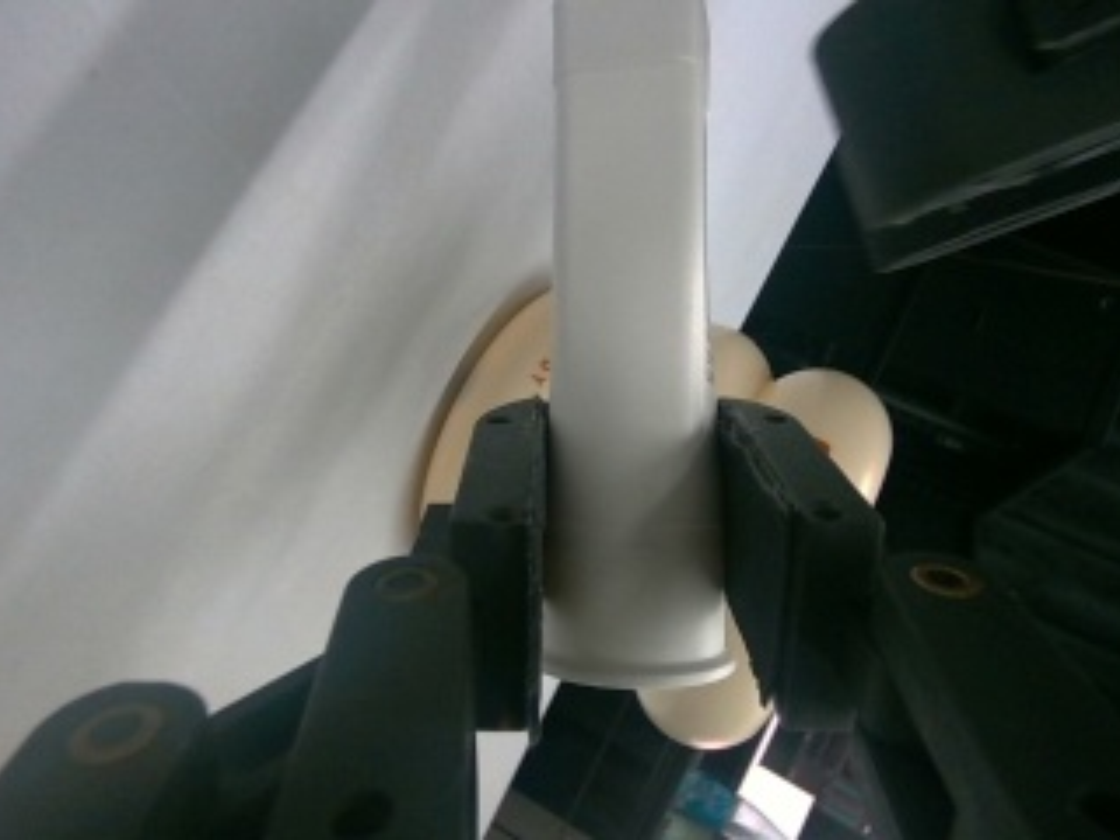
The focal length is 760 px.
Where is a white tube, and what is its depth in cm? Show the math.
Position in the image: (631, 572)
Opposite edges: (558, 344), (705, 344)
Size in pixels = 705 - 558 = 147 px
True size ≈ 1.7 cm
Depth = focal length · true size / size in pixels = 760 · 1.7 / 147 = 8.8 cm
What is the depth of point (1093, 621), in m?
1.89
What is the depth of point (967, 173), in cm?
7.6
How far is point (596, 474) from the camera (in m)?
0.09
